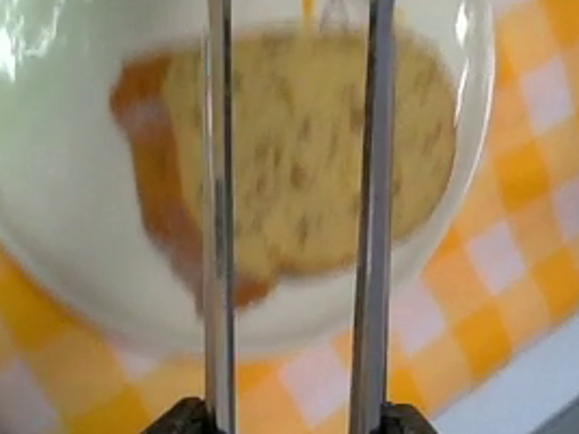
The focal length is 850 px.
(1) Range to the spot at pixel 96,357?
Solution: The spot at pixel 96,357 sits about 27.3 centimeters away.
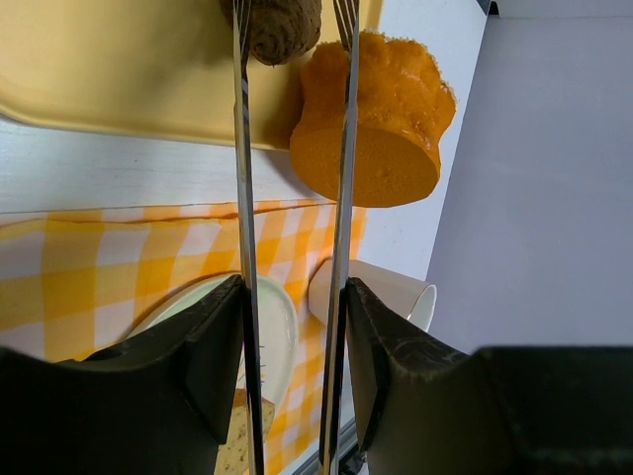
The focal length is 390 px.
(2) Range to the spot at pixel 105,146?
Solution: The spot at pixel 105,146 sits about 20.4 centimeters away.
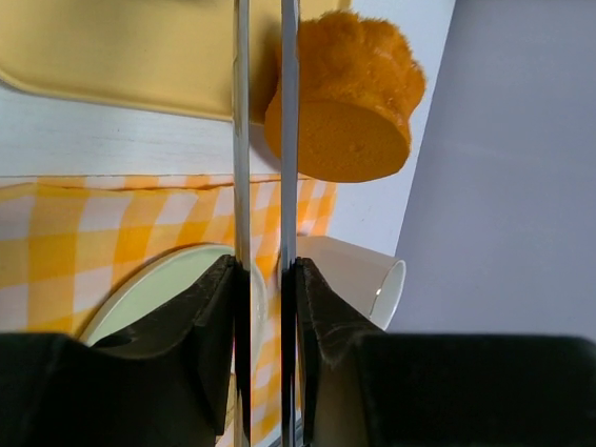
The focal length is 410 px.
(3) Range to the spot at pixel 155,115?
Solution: The spot at pixel 155,115 sits about 25.4 centimeters away.
